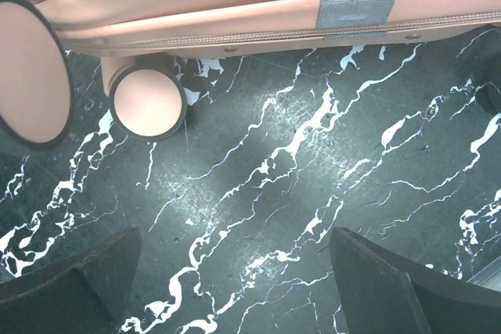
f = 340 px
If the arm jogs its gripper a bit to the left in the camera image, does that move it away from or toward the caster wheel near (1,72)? toward
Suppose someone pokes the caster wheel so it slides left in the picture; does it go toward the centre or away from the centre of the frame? away from the centre
